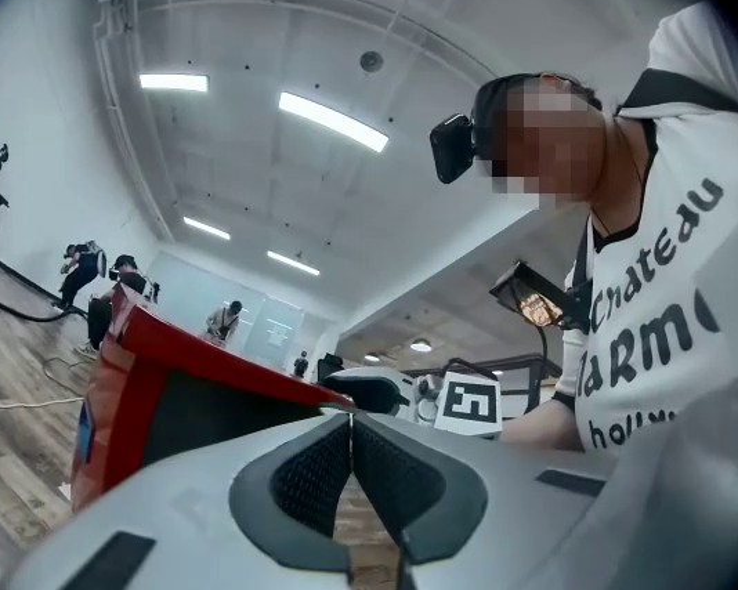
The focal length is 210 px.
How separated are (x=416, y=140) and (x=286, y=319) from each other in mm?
4591

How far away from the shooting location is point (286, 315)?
16.468 feet

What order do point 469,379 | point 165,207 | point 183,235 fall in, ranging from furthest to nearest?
1. point 183,235
2. point 165,207
3. point 469,379

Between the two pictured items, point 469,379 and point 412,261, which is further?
point 412,261

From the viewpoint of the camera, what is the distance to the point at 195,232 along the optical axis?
4.651 meters

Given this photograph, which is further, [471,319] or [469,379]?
[471,319]

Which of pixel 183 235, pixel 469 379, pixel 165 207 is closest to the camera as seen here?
pixel 469 379

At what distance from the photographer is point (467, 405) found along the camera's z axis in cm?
18.3

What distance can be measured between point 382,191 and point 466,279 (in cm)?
261.5

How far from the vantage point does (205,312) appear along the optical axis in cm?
408.3

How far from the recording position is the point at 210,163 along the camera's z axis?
129.24 inches

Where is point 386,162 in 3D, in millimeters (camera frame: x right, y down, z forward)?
(298, -2080, 3031)

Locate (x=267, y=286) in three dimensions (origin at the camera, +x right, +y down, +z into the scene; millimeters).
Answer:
(-2646, -249, 5095)

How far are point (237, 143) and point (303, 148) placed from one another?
1.307 metres

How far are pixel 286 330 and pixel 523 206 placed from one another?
5.006m

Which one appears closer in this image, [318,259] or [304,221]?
[304,221]

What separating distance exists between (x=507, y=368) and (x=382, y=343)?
661.2 centimetres

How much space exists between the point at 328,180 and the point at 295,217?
131.1cm

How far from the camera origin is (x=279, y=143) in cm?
294.0

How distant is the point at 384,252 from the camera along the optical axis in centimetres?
476.9

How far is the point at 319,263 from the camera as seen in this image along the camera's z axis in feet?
18.327

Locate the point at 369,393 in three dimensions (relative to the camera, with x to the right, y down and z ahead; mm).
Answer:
(2, 129, 257)

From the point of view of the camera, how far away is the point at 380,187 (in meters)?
3.437
